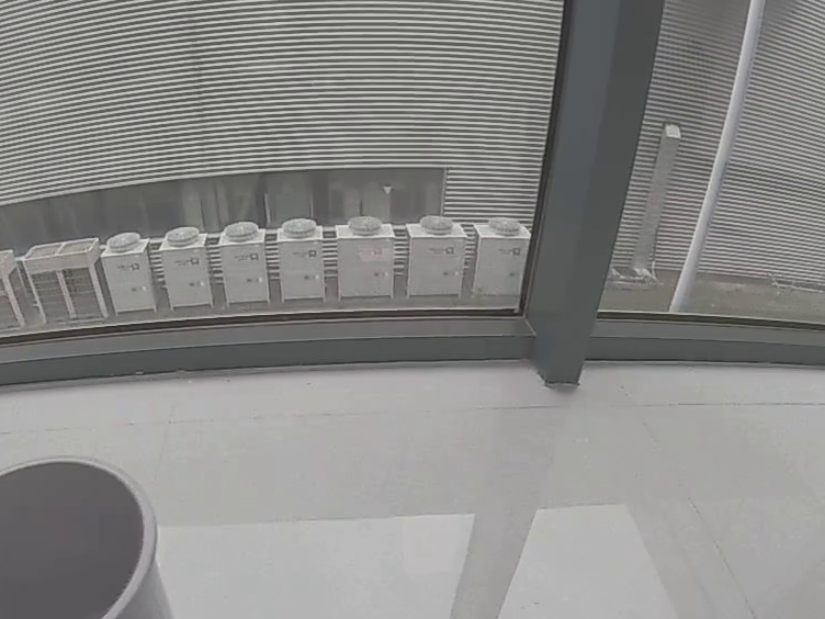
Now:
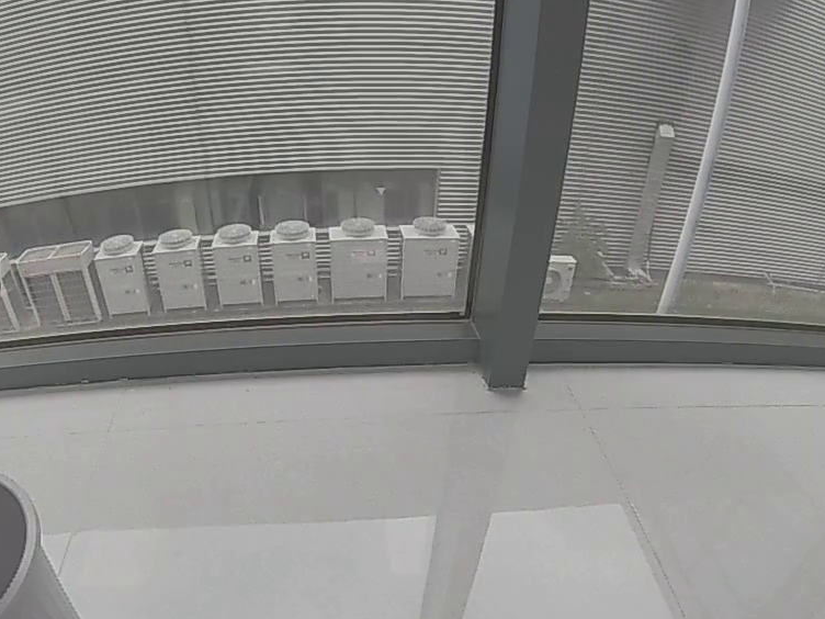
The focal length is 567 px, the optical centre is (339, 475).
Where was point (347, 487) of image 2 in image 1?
[417, 478]
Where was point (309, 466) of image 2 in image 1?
[378, 458]
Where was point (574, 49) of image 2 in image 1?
[645, 59]
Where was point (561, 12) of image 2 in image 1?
[635, 22]
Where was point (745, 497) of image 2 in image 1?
[788, 491]
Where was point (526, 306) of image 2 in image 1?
[585, 305]
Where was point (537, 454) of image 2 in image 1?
[595, 448]
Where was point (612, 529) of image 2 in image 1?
[671, 520]
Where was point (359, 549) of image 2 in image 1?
[436, 539]
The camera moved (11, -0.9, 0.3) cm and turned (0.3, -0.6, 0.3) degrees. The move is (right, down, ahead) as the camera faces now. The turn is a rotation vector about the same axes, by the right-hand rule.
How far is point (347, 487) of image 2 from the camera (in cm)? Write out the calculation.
In image 1: (417, 478)
Lens distortion: small
With the camera's turn undone = (417, 478) rotated by (-0.3, 0.6, -0.3) degrees = (423, 481)
Shift in x = 423 − 347 = 76 px
Pixels from centre = 423 − 339 = 84 px
Depth = (focal length × move right − pixels from centre × move ahead) / shift = (567 × 11 − 84 × 0.3) / 76 = (6237 − 25.2) / 76 = 6211.8 / 76 = 81.7 cm
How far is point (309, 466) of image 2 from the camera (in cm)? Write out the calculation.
In image 1: (378, 458)
Lens distortion: small
With the camera's turn undone = (378, 458) rotated by (-0.3, 0.6, -0.3) degrees = (384, 461)
Shift in x = 384 − 309 = 75 px
Pixels from centre = 384 − 339 = 45 px
Depth = (focal length × move right − pixels from centre × move ahead) / shift = (567 × 11 − 45 × 0.3) / 75 = (6237 − 13.5) / 75 = 6223.5 / 75 = 83.0 cm
